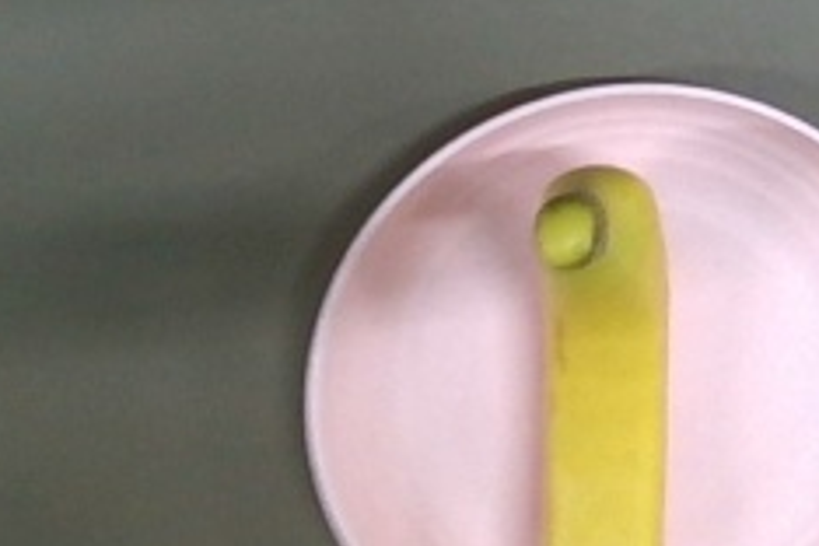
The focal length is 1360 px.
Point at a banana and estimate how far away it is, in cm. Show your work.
Location: (603, 453)
Edges: (547, 473), (663, 471)
Span in the image = √((663 - 547)² + (473 - 471)²) = 116 px
Physical span ≈ 3.2 cm
Depth = focal length · physical span / span in the image = 1360 · 3.2 / 116 = 37.5 cm
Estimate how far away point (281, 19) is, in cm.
39.4
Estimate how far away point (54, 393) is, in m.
0.410
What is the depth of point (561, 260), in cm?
33.5
